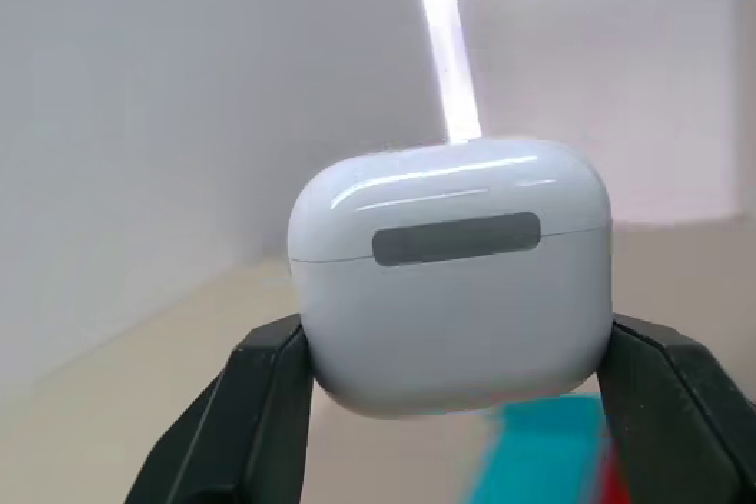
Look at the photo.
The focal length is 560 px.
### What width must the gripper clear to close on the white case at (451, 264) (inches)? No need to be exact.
2

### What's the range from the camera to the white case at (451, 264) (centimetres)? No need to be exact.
8

